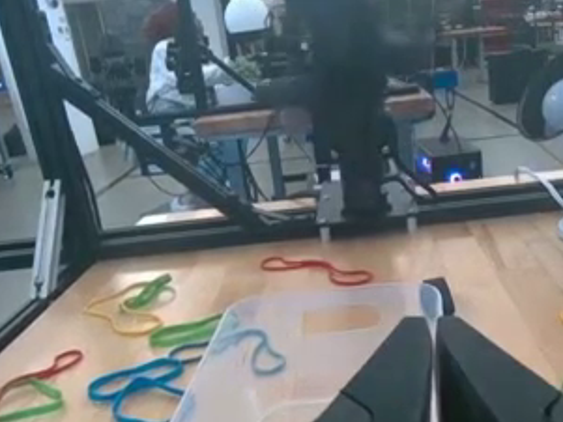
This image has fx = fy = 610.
Measured from the camera, the surface at [515, 247] is 64cm away.
Measured from the camera, the surface at [384, 56] is 52cm away.
In this image, the depth of the surface at [440, 279] is roughly 58cm.
The surface at [350, 114] has a depth from the camera of 56cm.
